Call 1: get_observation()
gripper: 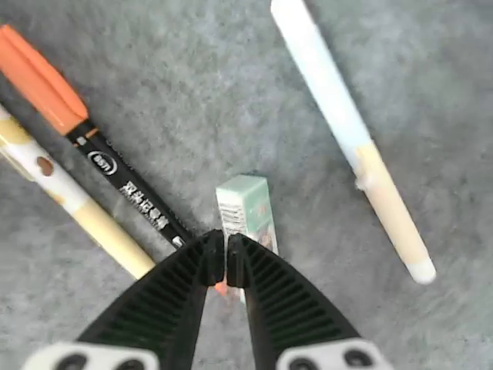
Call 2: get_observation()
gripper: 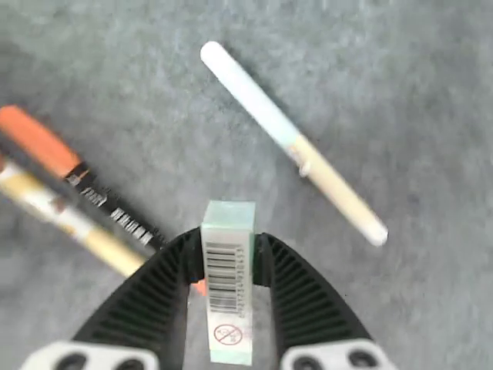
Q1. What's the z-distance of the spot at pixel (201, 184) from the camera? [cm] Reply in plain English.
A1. I'd estimate 18.8 cm.

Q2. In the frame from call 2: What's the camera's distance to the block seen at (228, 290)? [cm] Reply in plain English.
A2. It's about 12.5 cm away.

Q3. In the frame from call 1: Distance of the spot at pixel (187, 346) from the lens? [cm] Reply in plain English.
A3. It's 9.0 cm away.

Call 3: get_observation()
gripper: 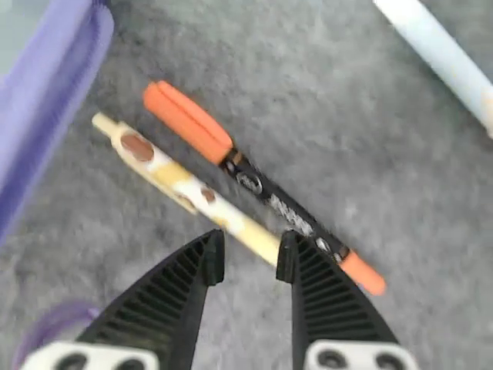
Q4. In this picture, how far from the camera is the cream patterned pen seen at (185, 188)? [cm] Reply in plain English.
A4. About 15.1 cm.

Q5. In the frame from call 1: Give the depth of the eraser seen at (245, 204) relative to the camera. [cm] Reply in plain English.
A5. Somewhere near 13.6 cm.

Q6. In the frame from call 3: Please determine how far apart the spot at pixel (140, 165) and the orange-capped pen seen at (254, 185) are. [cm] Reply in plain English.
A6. I'd say 5.0 cm.

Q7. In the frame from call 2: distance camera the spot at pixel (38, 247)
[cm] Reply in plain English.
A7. Approximately 18.7 cm.

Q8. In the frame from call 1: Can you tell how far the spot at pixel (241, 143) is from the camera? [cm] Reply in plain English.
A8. I'd say 14.5 cm.

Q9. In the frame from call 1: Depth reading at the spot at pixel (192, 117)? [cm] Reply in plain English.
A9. The depth is 14.0 cm.

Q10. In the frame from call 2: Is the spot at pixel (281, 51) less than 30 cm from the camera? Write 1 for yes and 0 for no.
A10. 1

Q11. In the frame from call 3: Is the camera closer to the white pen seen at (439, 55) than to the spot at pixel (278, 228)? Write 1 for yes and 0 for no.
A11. 1

